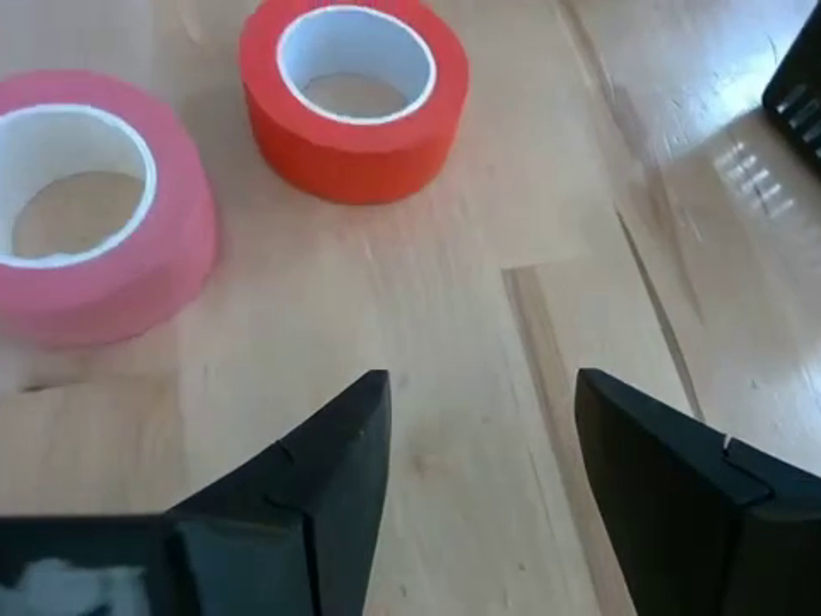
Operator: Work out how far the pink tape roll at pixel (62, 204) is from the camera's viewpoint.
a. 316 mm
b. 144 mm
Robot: b.
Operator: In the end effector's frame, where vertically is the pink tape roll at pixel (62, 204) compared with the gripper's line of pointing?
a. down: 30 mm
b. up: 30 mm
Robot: b.
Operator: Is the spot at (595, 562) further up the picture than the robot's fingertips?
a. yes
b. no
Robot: b.
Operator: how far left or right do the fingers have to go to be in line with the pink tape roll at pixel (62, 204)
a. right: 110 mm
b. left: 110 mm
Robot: b.
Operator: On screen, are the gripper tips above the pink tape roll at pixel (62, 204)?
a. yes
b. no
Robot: b.
